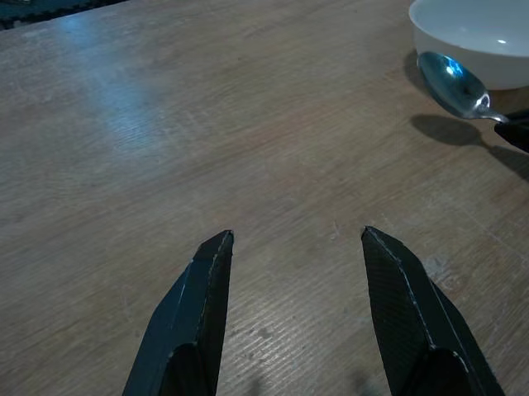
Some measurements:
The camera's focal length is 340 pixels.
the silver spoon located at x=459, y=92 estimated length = 7.3 centimeters
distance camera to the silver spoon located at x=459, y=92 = 24.8 centimeters
